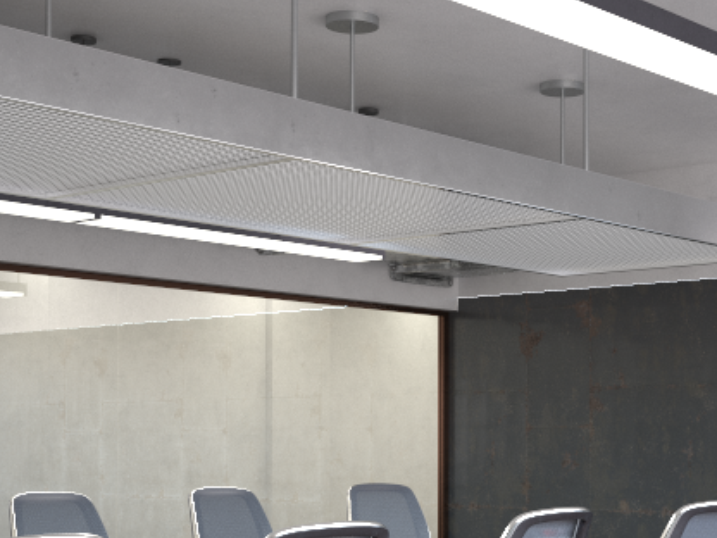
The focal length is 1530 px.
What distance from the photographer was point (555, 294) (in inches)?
452

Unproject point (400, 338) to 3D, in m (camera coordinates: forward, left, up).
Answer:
(11.83, -0.33, -0.54)

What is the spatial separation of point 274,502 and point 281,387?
81 cm

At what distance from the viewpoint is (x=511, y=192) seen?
5.89 meters

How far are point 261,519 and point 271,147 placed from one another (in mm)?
2888

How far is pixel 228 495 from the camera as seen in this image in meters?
7.36

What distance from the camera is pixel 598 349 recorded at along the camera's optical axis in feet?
36.6

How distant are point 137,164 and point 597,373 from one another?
20.9ft

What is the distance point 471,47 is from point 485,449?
4.79 meters

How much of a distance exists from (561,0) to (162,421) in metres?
6.76

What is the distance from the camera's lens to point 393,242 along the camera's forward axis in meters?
7.23

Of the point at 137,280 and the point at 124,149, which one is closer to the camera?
the point at 124,149

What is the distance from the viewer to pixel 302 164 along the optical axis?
5.31 m

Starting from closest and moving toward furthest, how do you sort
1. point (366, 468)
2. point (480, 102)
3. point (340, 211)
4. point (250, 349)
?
point (340, 211), point (480, 102), point (250, 349), point (366, 468)

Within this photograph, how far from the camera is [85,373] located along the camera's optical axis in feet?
32.0

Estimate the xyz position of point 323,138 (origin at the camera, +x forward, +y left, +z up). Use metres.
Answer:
(5.18, 0.11, 0.43)

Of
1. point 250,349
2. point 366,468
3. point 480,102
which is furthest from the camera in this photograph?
point 366,468

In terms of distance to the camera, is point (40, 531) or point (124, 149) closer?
point (124, 149)

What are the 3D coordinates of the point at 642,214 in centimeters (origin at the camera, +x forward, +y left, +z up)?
(653, -122, 24)

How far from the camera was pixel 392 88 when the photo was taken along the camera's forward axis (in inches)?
342

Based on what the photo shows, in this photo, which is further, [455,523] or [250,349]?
[455,523]

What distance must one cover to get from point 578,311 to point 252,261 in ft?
8.09

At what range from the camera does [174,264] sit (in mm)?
10159
